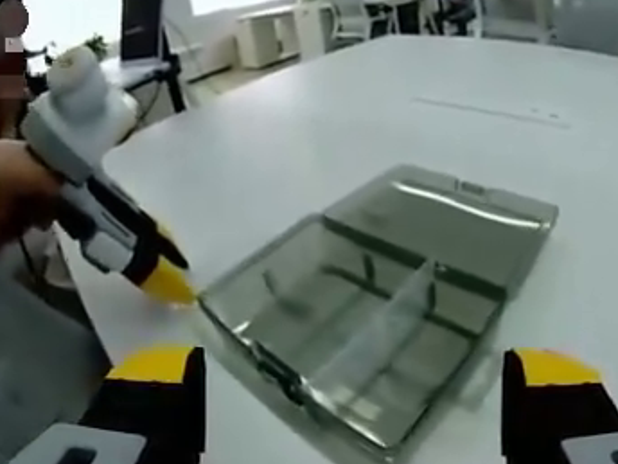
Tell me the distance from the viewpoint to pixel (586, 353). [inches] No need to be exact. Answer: 7
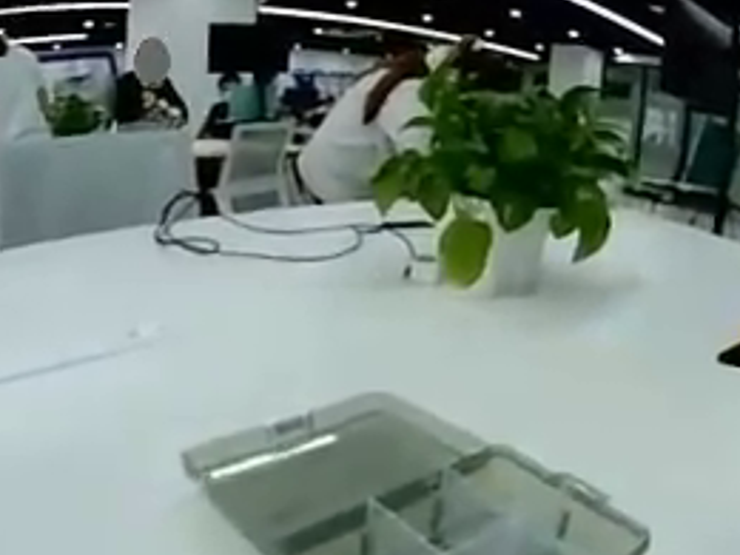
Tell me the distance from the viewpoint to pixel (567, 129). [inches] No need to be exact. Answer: 29
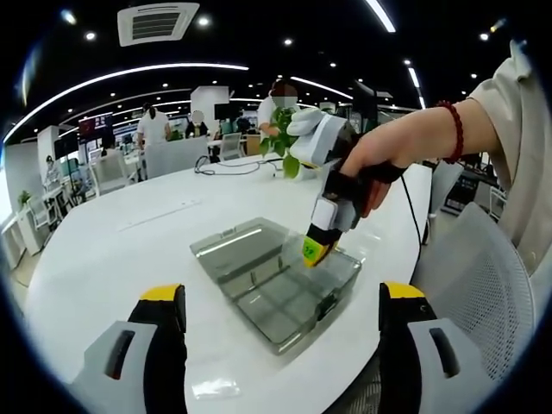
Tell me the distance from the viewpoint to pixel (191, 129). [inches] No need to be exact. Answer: 140
